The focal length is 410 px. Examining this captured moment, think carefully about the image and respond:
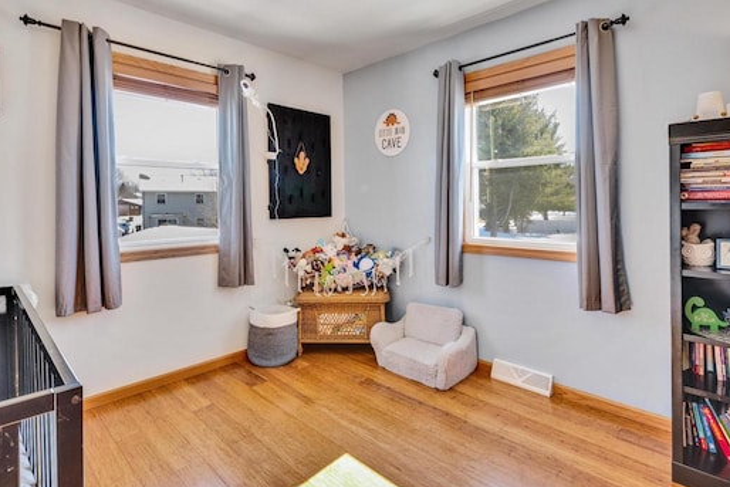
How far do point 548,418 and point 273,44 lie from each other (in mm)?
3113

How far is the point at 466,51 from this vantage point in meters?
2.85

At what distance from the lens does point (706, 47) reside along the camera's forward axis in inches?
76.1

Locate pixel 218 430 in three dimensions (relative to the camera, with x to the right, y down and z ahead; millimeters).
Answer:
(-776, 992, 2218)

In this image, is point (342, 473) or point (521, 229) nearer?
point (342, 473)

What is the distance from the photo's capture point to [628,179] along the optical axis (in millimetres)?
2219

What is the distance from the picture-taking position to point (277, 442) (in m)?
2.10

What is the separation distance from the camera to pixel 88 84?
7.39ft

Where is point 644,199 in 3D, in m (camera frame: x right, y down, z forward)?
(1.50, -0.24, 2.18)

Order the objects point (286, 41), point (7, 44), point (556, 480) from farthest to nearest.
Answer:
point (286, 41)
point (7, 44)
point (556, 480)

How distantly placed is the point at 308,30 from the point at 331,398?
8.04 feet

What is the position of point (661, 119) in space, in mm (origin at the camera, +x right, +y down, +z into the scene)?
(1535, -641, 2090)

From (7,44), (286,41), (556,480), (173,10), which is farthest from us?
(286,41)

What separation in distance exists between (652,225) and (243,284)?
8.52ft

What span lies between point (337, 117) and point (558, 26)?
196 cm

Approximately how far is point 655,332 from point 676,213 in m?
0.82

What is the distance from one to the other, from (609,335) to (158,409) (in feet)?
8.71

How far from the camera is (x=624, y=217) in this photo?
225 centimetres

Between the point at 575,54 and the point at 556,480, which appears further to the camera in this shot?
the point at 575,54

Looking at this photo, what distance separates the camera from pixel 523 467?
187cm

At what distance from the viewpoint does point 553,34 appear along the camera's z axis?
243cm

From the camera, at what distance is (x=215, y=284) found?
3012 mm

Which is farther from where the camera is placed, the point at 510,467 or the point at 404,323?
the point at 404,323
